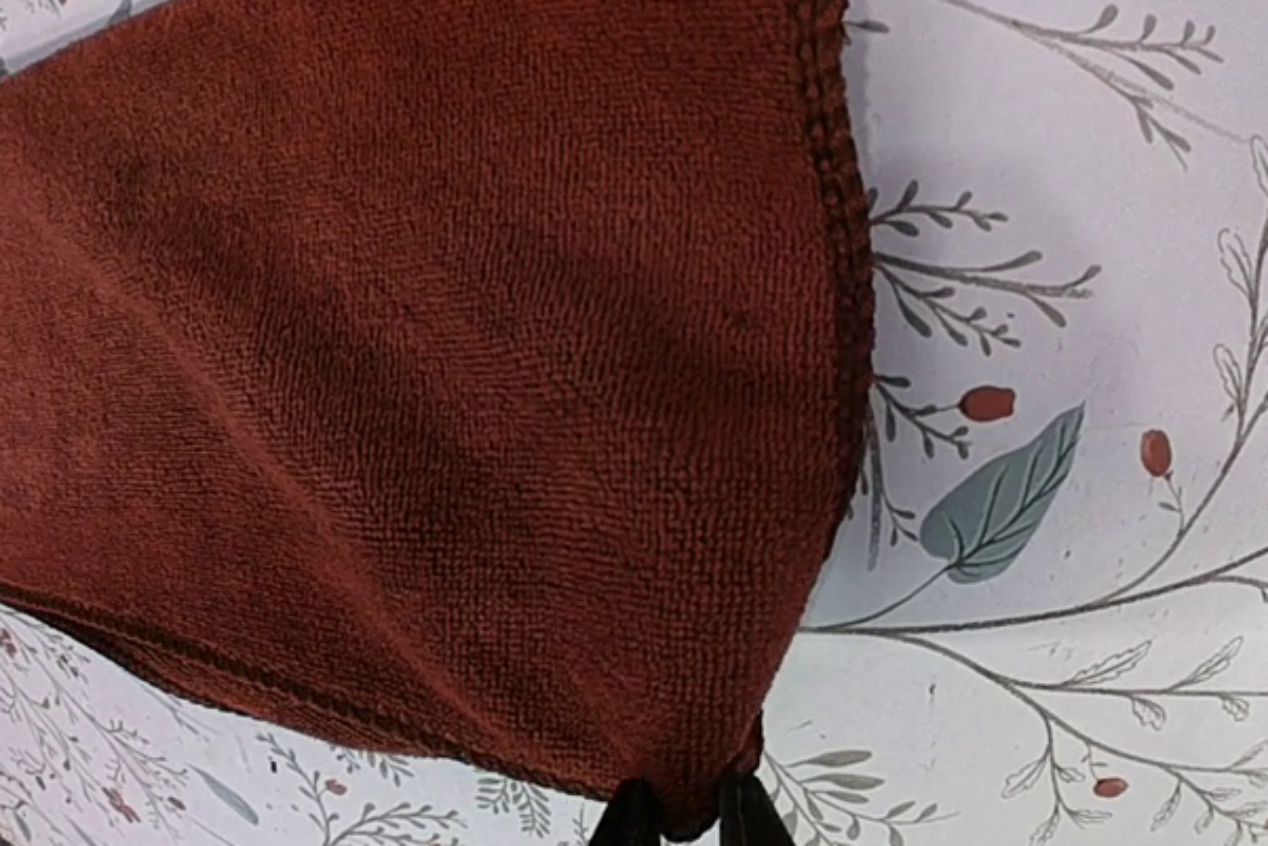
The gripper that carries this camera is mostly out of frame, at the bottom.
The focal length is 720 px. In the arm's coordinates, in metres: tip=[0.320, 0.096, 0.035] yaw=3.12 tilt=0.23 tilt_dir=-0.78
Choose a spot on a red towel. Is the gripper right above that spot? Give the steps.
Red towel: pixel (437, 296)
Where the gripper would land: (689, 803)
Error right in the picture ≈ -0.038 m
Error up in the picture ≈ 0.069 m
Picture right, in the arm's axes = (cos(yaw), sin(yaw)) = (cos(3.12), sin(3.12)) = (-1.000, 0.022)
Picture up, in the arm's axes = (-sin(yaw), cos(yaw)) = (-0.022, -1.000)
Move = error right × picture right + error up × picture up = -0.038 × (-1.000, 0.022) + 0.069 × (-0.022, -1.000) = (0.036, -0.070) m
New position = tip + move = (0.320, 0.096) + (0.036, -0.070) = (0.356, 0.026) m
Distance to move = √(0.036² + (-0.070)²) = 0.079 m
Lined up (within 0.02 m)? 0.079 ≥ 0.02, so no
